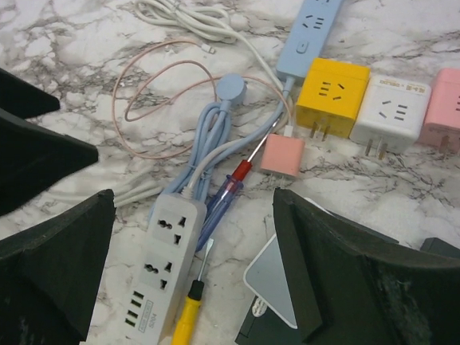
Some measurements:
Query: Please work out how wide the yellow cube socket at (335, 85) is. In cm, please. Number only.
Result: 5.7
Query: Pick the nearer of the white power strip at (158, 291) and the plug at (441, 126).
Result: plug
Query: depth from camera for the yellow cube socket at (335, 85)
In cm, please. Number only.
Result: 31.6
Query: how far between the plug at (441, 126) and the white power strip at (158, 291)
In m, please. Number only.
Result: 0.317
